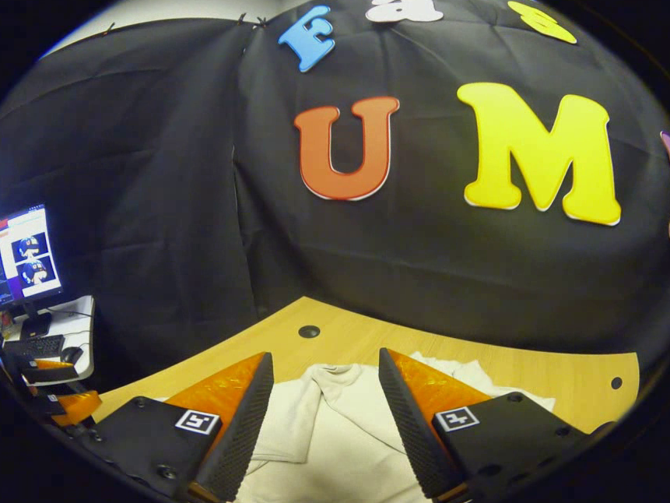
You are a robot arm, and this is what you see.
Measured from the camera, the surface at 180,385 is 38.4 centimetres away.
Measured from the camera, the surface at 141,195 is 66.4 centimetres away.
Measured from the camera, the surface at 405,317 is 62.0 centimetres away.
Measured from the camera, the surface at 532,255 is 39.8 centimetres away.
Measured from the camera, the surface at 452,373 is 40.4 centimetres away.
